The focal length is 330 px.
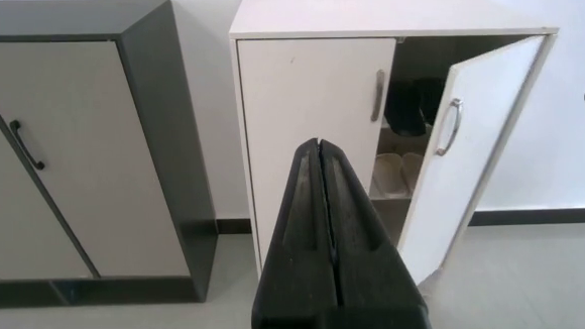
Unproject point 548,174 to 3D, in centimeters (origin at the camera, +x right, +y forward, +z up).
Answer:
(83.9, 107.3, -3.1)

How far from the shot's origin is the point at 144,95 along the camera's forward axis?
0.576 metres

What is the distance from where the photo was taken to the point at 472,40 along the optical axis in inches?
27.24

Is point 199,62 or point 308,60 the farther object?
point 199,62

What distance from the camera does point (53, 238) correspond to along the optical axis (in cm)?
73.9

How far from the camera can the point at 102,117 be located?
22.29 inches

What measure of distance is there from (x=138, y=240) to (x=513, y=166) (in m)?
1.106

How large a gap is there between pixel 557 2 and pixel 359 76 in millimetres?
591

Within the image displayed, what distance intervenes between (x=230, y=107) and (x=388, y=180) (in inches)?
17.07

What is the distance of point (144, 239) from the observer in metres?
0.749

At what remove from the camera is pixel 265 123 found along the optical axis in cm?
56.3

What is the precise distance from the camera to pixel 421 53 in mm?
767

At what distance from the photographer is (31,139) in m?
0.589

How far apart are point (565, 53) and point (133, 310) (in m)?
1.314

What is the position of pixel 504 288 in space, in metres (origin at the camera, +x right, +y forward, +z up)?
(0.640, 0.986, -0.372)

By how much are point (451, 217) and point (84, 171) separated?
786 mm

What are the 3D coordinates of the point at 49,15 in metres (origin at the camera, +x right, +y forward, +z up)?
(-0.432, 0.584, 0.265)

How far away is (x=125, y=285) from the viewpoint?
907 millimetres

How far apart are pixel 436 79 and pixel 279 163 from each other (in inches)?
17.39

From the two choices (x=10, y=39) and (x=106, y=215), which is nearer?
(x=10, y=39)

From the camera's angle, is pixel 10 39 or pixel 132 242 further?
pixel 132 242
